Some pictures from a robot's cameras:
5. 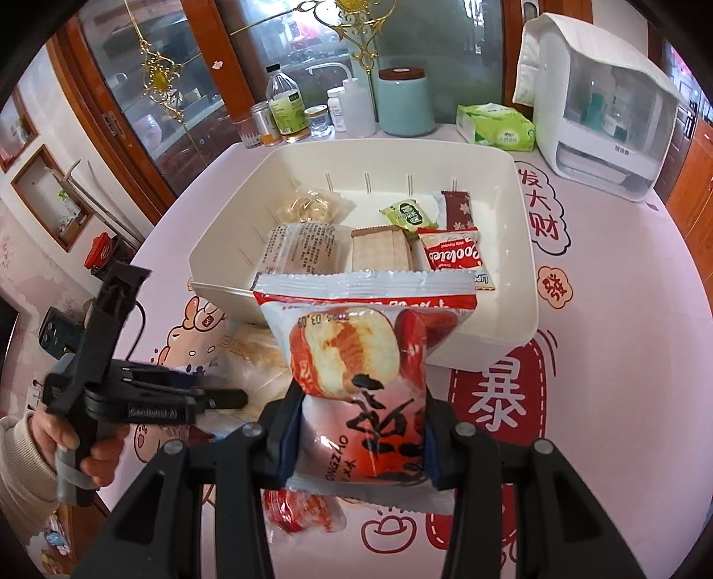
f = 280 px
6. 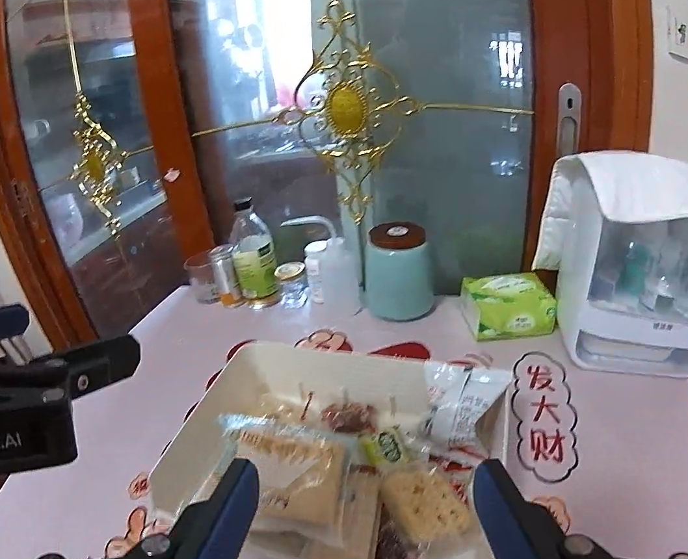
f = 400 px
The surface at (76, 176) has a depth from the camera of 0.845 m.
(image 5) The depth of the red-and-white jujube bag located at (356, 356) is 0.088 m.
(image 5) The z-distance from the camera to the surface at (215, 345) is 0.286 m.
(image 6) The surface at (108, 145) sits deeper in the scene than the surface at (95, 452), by 0.343 m.
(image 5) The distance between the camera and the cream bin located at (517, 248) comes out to 0.204 m.
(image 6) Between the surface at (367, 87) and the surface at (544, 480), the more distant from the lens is the surface at (367, 87).
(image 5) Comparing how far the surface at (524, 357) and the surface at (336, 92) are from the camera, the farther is the surface at (336, 92).
